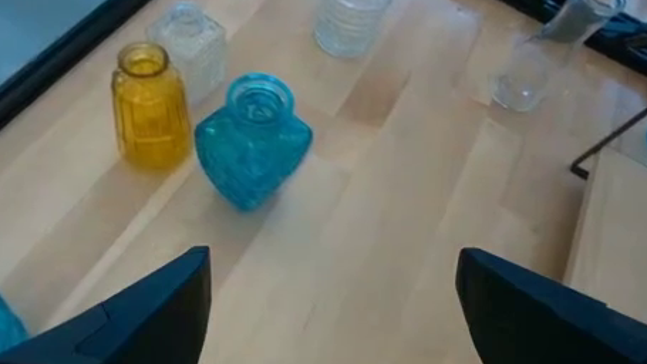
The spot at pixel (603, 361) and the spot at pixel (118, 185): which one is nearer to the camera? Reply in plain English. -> Comparing how far the spot at pixel (603, 361) and the spot at pixel (118, 185) are from the camera, the nearer is the spot at pixel (603, 361).
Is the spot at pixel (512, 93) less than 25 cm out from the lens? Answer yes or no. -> no
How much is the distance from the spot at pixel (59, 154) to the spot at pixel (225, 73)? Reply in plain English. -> Taking depth into account, the spot at pixel (59, 154) and the spot at pixel (225, 73) are 18.0 cm apart.
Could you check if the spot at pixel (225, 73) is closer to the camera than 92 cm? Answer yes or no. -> yes
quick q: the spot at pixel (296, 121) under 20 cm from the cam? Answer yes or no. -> no
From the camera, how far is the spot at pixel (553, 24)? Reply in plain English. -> In camera coordinates, the spot at pixel (553, 24) has a depth of 47.0 cm.
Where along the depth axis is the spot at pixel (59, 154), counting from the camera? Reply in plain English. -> The spot at pixel (59, 154) is at a depth of 39.0 cm.
